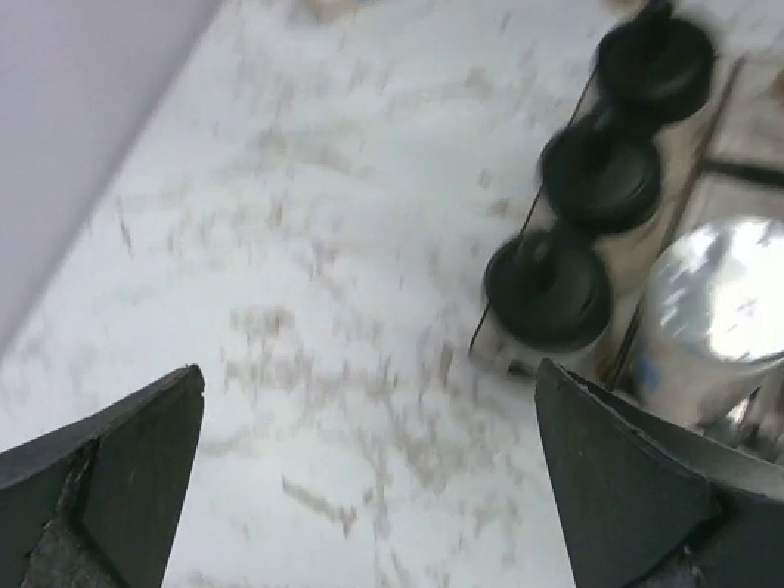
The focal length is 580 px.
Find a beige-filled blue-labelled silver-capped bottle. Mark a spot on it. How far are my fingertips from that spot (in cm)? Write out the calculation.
Where the fingertips would meet: pixel (368, 379), depth ≈ 14.9 cm
Beige-filled blue-labelled silver-capped bottle: pixel (738, 293), depth ≈ 20.9 cm
Ahead = object depth − fingertip depth = 20.9 − 14.9 = 6.0 cm
Right of the fingertips ≈ 13.4 cm
Down from the fingertips ≈ -2.3 cm
Straight-line distance = √(ahead² + right² + down²) = √(6.0² + 13.4² + (-2.3)²) = 14.9 cm
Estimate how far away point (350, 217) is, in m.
0.471
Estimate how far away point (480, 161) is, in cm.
44.7
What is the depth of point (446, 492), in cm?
37.4
